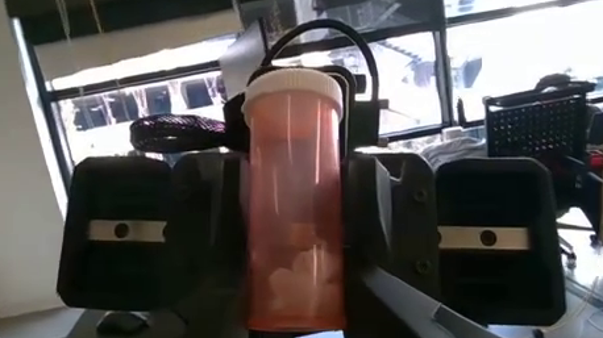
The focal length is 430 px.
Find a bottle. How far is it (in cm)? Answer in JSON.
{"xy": [292, 197], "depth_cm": 10.0}
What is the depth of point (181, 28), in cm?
345.7
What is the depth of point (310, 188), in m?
0.100
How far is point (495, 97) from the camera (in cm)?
201.3
